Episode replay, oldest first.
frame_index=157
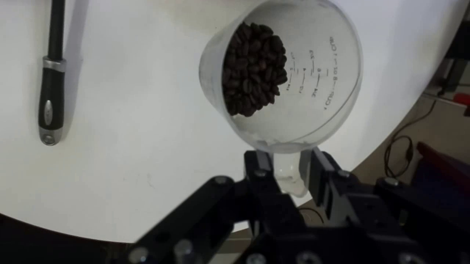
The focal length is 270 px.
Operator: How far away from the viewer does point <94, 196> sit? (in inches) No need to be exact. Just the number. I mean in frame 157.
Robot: 17
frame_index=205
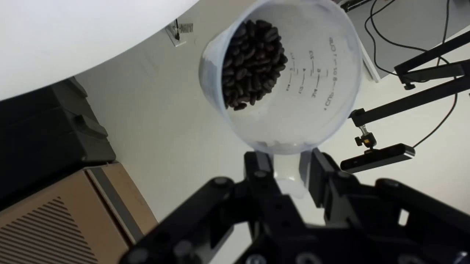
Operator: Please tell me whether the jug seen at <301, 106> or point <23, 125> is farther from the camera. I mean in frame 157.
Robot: point <23, 125>
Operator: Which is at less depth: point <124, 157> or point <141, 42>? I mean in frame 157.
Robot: point <141, 42>
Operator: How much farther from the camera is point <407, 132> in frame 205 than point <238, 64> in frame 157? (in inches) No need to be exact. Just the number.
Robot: 47
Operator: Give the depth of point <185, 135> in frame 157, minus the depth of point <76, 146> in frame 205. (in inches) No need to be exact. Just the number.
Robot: -16
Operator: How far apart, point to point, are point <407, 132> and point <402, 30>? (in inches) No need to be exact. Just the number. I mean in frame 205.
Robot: 21
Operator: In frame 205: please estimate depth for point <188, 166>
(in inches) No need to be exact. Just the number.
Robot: 52
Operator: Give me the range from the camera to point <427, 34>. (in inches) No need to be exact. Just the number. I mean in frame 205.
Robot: 55
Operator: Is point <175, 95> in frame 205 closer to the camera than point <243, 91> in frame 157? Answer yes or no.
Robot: no
